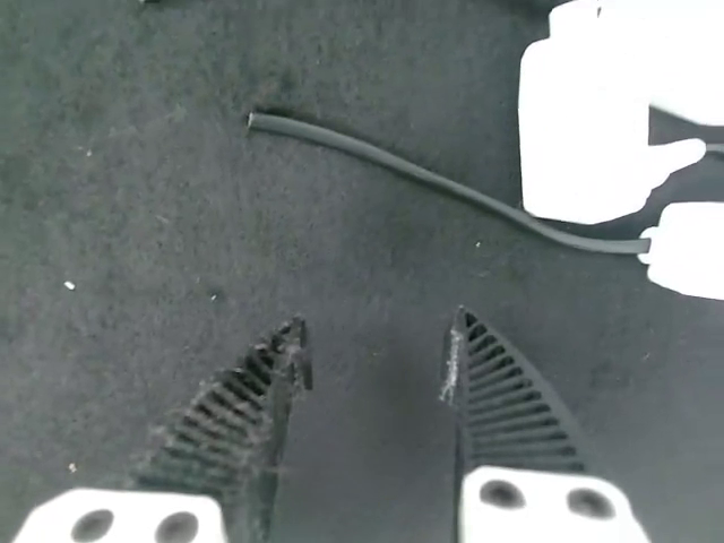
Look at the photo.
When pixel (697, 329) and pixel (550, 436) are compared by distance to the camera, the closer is pixel (550, 436).
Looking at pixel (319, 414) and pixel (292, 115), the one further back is pixel (319, 414).
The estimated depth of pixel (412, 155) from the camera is 0.155 m.
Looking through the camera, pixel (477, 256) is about 0.167 m away.
